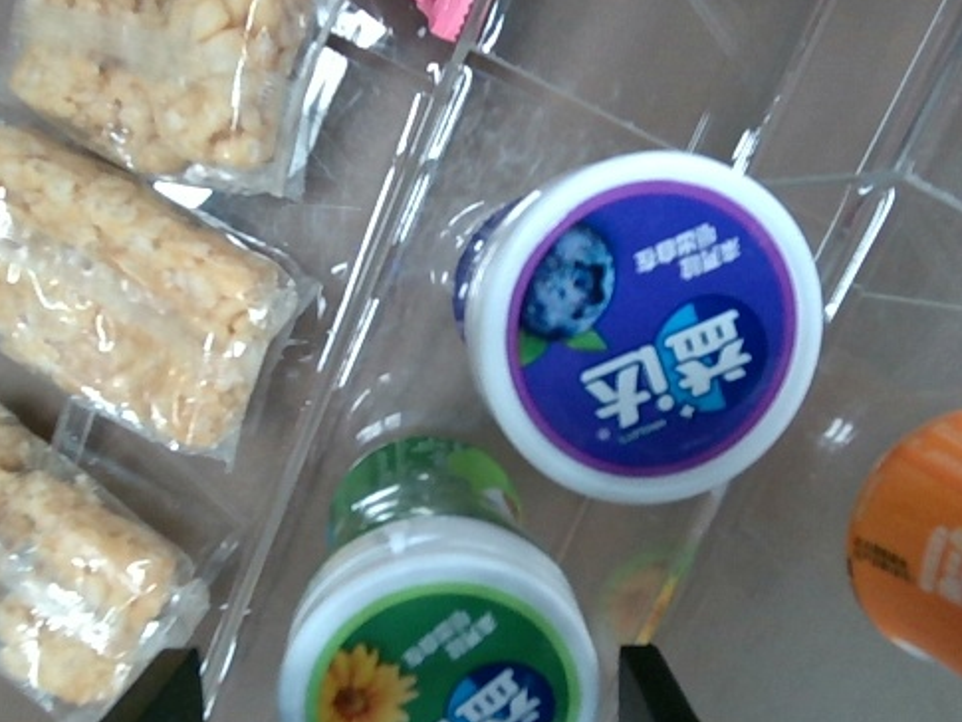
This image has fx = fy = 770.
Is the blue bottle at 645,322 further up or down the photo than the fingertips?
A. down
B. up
B. up
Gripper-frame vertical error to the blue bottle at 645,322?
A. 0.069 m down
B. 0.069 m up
B. 0.069 m up
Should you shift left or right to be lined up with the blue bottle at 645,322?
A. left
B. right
B. right
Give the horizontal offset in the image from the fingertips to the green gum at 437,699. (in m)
0.005 m to the right.
